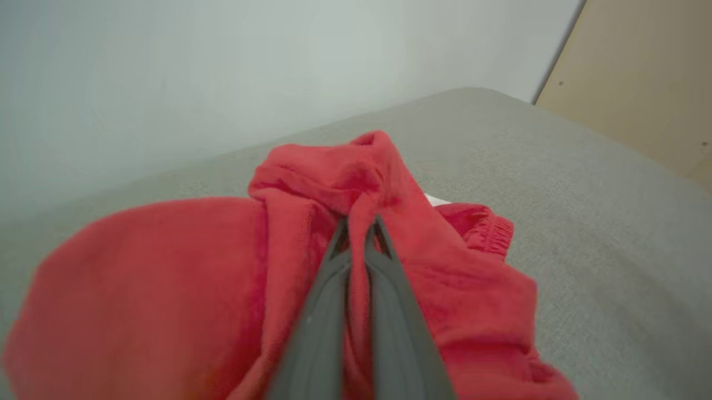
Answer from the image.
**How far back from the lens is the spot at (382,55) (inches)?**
21.3 in.

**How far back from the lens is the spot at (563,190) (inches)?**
11.2 in.

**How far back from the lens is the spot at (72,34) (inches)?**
10.6 in.

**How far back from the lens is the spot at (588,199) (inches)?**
10.9 in.

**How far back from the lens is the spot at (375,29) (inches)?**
19.7 in.

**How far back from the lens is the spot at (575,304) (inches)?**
7.3 in.

